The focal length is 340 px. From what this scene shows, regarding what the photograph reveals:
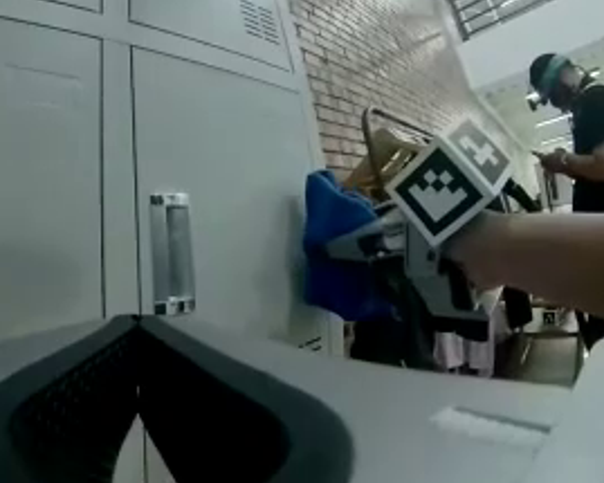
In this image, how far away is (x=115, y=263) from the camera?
243 mm

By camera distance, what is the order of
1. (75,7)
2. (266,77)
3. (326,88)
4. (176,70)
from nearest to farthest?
(75,7)
(176,70)
(266,77)
(326,88)

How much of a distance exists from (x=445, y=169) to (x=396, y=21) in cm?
329.1

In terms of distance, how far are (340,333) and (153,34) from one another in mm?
431

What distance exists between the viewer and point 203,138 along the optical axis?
321 mm

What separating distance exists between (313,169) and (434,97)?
3.323m

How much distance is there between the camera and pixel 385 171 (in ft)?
3.979

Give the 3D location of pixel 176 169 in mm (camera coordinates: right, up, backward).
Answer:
(-111, 64, -293)

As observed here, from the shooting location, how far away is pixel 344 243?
1.232 ft

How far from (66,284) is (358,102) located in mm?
1985

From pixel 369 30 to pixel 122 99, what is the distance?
2574mm

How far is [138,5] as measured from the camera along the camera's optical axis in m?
0.265

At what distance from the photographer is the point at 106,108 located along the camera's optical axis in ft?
0.776

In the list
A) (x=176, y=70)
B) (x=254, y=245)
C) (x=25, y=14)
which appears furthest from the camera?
(x=254, y=245)

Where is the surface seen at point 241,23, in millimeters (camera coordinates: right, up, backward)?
(-59, 283, -391)

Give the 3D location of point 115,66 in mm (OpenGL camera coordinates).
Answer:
(-157, 157, -243)

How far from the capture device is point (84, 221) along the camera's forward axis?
0.726ft

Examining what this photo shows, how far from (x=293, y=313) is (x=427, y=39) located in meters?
4.147

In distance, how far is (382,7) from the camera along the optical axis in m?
2.676

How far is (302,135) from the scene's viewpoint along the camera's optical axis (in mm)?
456

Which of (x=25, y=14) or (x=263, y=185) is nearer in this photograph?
(x=25, y=14)

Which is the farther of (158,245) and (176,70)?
(176,70)

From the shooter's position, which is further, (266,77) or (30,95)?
(266,77)
